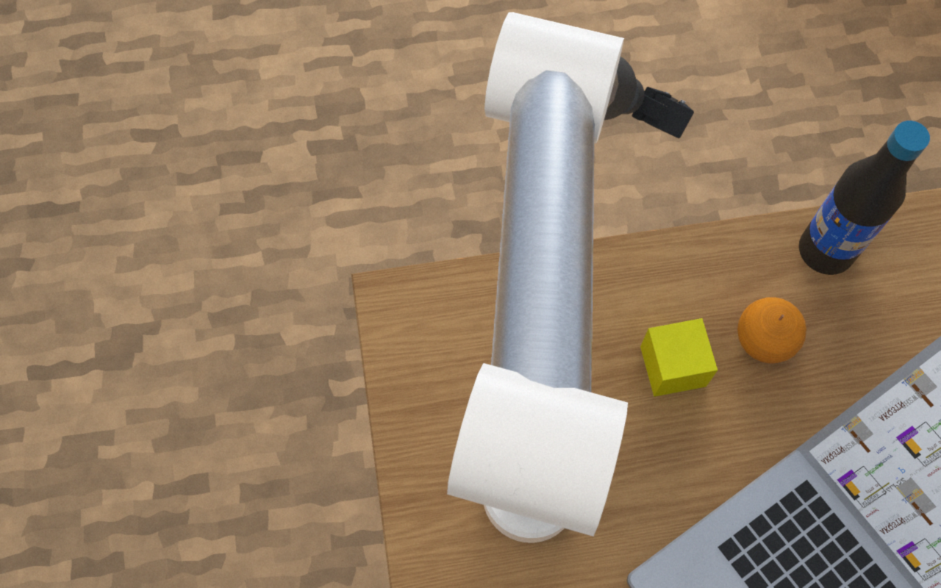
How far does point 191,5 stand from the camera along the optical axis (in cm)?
215.5

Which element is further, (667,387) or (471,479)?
(667,387)

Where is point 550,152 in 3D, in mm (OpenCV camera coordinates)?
(46, -82, 604)

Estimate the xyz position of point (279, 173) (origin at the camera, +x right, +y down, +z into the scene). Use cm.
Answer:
(-36.8, -23.4, 200.4)

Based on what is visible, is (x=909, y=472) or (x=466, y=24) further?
(x=466, y=24)

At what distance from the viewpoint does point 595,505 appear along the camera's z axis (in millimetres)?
490

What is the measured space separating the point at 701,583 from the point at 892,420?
8.96 inches

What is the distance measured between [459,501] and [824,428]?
353 mm

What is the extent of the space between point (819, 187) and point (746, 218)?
3.143ft

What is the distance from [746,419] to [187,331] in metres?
1.16

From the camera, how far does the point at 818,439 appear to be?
986 mm

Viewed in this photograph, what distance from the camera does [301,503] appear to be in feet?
5.78

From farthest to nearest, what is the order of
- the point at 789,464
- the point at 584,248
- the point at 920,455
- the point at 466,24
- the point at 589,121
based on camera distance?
the point at 466,24, the point at 789,464, the point at 920,455, the point at 589,121, the point at 584,248

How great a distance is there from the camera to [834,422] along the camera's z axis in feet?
3.18

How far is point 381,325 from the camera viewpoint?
1.07 metres

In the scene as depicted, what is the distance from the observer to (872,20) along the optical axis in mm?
2134

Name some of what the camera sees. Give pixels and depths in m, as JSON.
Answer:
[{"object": "bottle", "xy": [862, 202], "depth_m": 0.955}]

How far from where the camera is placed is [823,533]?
3.197 ft
